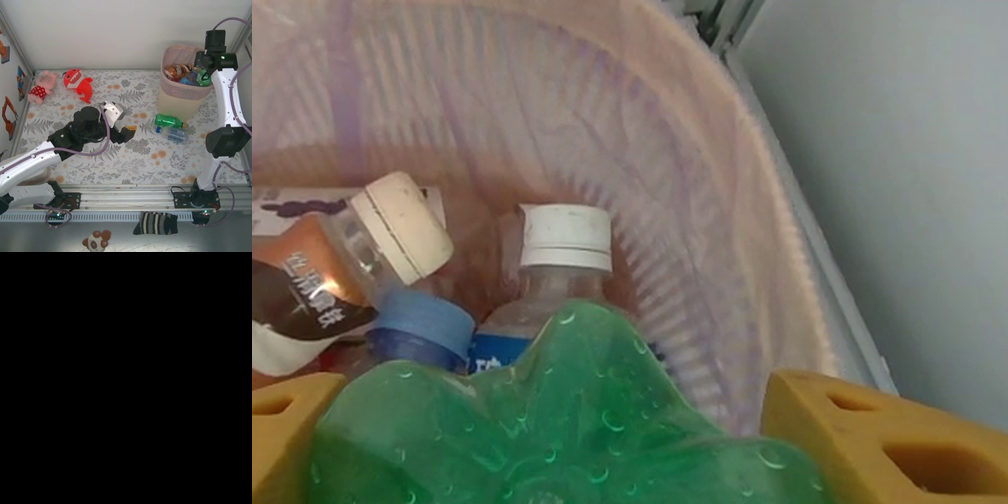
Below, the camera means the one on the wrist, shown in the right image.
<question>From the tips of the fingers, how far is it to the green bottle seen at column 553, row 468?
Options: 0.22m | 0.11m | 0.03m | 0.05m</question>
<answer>0.03m</answer>
